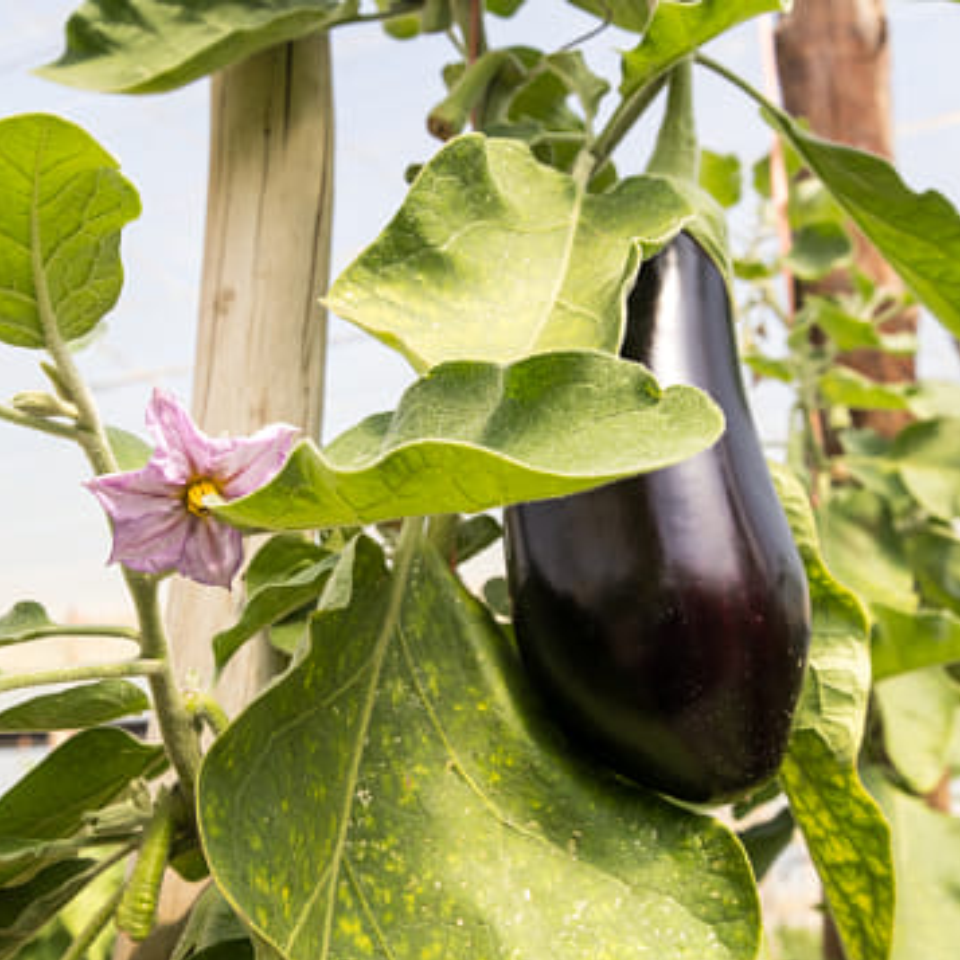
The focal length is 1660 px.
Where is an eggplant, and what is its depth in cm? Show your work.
Location: (668, 579)
Endpoints: (668, 794), (678, 235)
Span in pixels = sqrt((678 - 668)^2 + (794 - 235)^2) = 559 px
Real span ≈ 17.4 cm
Distance from the camera = focal length * real span / span in pixels = 1660 * 17.4 / 559 = 51.7 cm
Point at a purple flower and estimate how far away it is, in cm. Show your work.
Location: (186, 496)
Endpoints: (125, 566), (267, 426)
Span in pixels = sqrt((267 - 125)^2 + (566 - 426)^2) = 199 px
Real span ≈ 6.3 cm
Distance from the camera = focal length * real span / span in pixels = 1660 * 6.3 / 199 = 52.6 cm
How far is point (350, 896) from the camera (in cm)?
48.8
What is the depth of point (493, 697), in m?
0.531
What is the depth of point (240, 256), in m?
0.759
